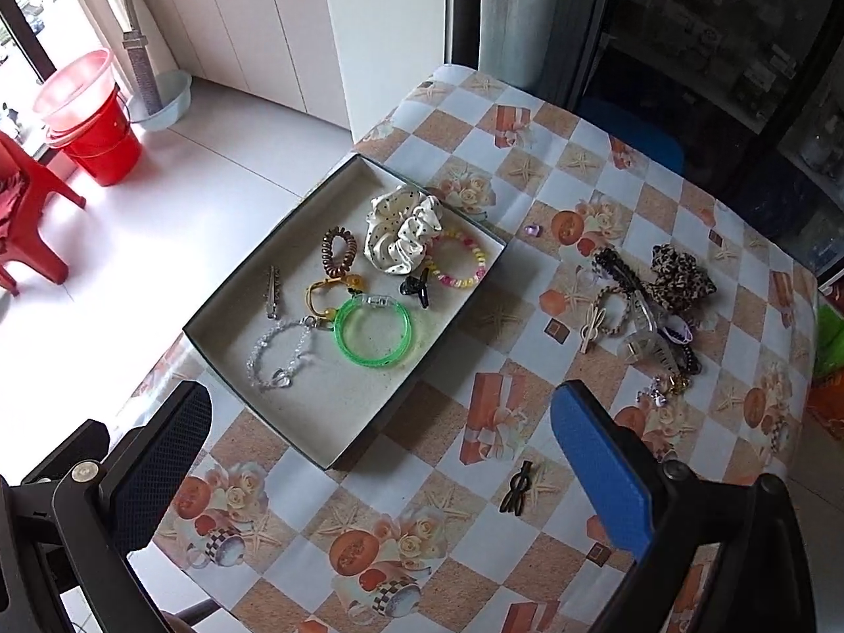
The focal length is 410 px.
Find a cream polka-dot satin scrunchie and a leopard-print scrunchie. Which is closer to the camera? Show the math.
Cream polka-dot satin scrunchie: at (405, 229), depth ~ 42.0 cm
Leopard-print scrunchie: at (679, 275), depth ~ 37.3 cm
Comparison: 37.3 < 42.0
Closer: leopard-print scrunchie
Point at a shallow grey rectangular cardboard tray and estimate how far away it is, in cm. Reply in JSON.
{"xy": [325, 438], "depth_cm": 36.9}
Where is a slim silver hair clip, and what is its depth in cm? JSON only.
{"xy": [273, 292], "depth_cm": 43.2}
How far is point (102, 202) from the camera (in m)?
1.324
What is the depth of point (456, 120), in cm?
54.8
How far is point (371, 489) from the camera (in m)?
0.346
